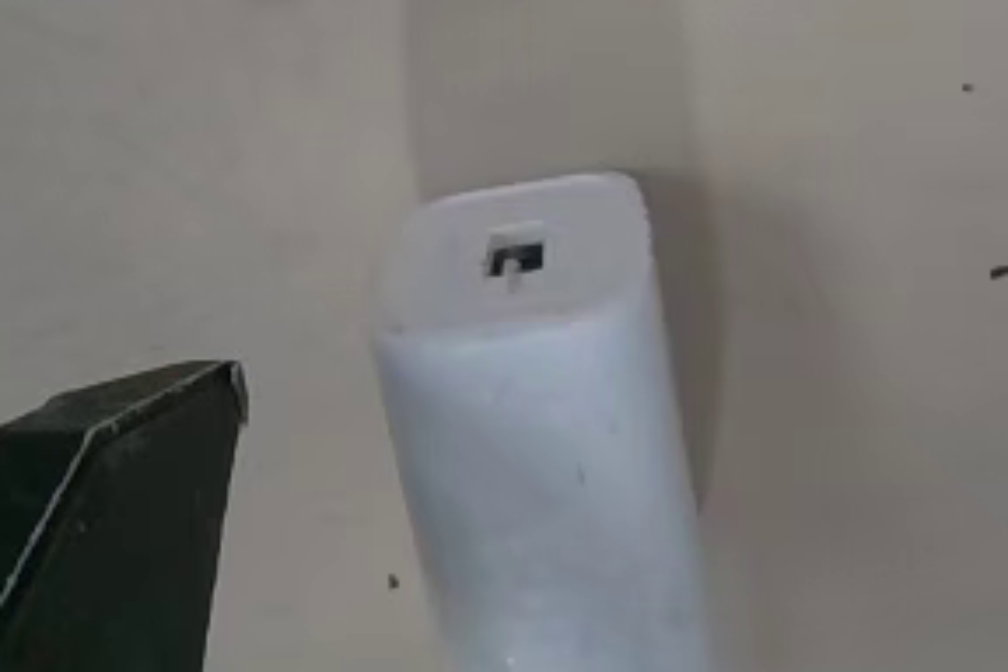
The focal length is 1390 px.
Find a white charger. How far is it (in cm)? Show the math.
Pixel: (519, 320)
Opposite edges: (419, 540), (692, 496)
Size in the image = √((692 − 419)² + (540 − 496)²) = 277 px
Physical size ≈ 2.3 cm
Depth = focal length × physical size / size in the image = 1390 × 2.3 / 277 = 11.5 cm
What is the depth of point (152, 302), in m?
0.146
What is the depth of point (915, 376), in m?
0.150
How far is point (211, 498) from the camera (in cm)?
9.6
